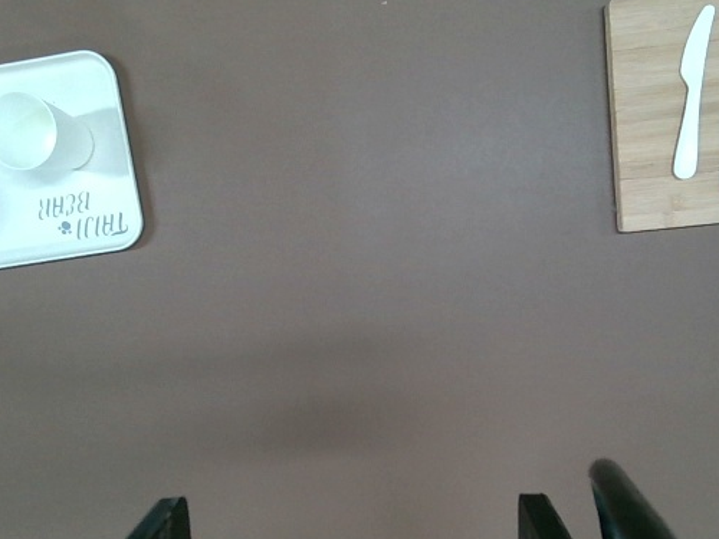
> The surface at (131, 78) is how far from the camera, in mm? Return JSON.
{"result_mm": 645}
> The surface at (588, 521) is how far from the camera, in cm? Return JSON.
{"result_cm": 61.4}
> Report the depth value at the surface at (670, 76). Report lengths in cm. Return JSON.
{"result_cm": 56.4}
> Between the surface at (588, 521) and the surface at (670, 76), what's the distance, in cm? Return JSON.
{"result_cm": 49.7}
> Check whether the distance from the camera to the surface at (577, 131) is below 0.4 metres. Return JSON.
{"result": false}
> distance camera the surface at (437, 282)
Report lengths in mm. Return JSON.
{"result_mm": 619}
